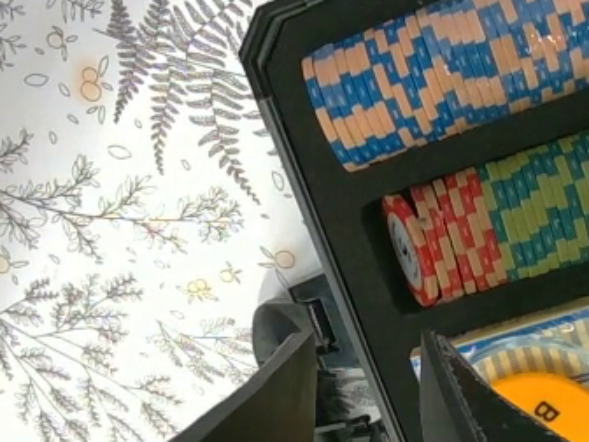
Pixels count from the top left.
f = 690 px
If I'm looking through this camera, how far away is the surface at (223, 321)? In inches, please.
12.1in
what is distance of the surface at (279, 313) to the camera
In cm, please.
26.7cm
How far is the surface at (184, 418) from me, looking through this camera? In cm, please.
32.3cm
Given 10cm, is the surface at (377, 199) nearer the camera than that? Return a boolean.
False
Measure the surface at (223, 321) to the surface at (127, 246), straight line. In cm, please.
5.3cm
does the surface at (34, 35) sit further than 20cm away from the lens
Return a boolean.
True
